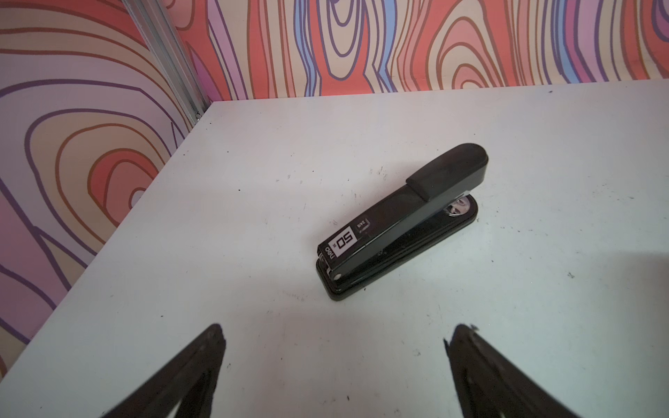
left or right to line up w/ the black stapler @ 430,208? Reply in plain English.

The side of the gripper that the black stapler @ 430,208 is on is the right.

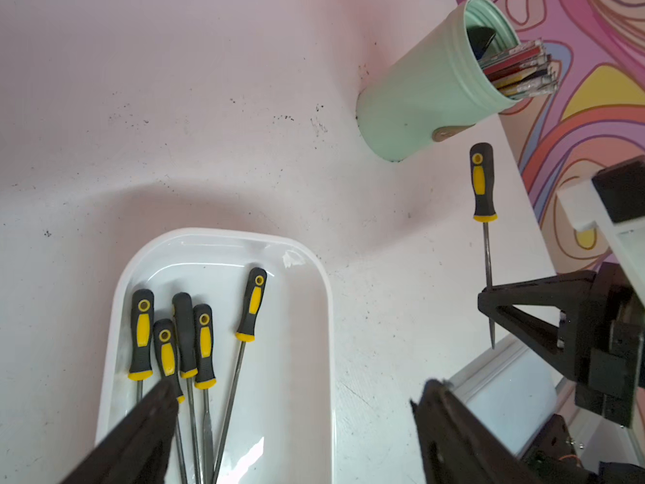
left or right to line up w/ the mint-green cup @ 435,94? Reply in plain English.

The side of the gripper that the mint-green cup @ 435,94 is on is the right.

